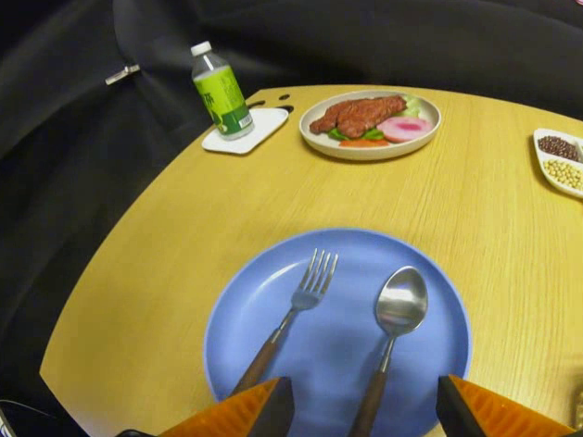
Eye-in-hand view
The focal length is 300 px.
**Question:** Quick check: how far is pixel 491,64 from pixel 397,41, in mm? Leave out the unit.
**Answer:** 193

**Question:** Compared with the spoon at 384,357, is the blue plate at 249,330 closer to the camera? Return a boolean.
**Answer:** false

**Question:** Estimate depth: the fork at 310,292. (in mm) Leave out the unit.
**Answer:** 239

